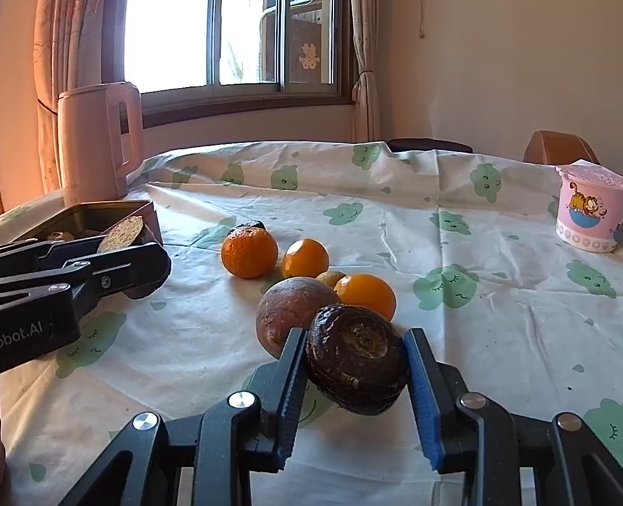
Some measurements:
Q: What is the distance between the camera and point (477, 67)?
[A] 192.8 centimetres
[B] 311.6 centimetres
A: [A] 192.8 centimetres
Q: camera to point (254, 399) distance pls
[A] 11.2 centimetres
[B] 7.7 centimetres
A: [B] 7.7 centimetres
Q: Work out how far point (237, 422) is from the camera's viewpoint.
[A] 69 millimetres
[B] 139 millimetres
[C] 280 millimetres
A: [A] 69 millimetres
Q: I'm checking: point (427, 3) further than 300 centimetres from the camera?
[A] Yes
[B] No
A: [B] No
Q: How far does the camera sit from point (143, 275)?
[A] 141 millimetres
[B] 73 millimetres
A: [A] 141 millimetres
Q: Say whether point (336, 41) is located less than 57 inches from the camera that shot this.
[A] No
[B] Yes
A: [A] No
